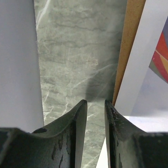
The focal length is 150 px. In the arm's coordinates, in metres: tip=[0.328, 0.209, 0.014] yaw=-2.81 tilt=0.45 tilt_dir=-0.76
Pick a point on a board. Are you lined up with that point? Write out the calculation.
Board: pixel (130, 35)
Spot straight below the gripper: (96, 100)
Gap right in the image ≈ 0.028 m
Gap up in the image ≈ 0.066 m
Image right, in the arm's axes = (cos(yaw), sin(yaw)) = (cos(-2.81), sin(-2.81)) = (-0.946, -0.326)
Image up, in the arm's axes = (-sin(yaw), cos(yaw)) = (0.326, -0.946)
Move = gap right × image right + gap up × image up = 0.028 × (-0.946, -0.326) + 0.066 × (0.326, -0.946) = (-0.005, -0.072) m
New position = tip + move = (0.328, 0.209) + (-0.005, -0.072) = (0.323, 0.137) m
Length of the move = √((-0.005)² + (-0.072)²) = 0.072 m
Lined up (within 0.02 m)? 0.072 ≥ 0.02, so no
